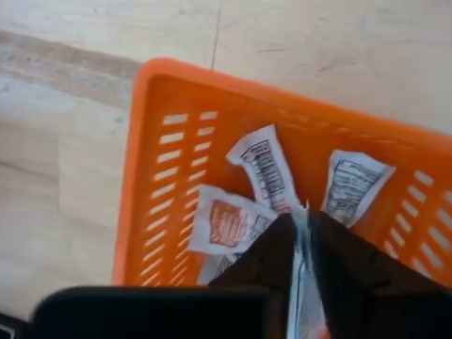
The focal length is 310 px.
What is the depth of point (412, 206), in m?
0.130
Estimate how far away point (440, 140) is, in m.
0.084
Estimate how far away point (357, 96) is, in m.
0.136
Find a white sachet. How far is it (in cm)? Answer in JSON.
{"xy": [358, 174], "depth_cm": 13.6}
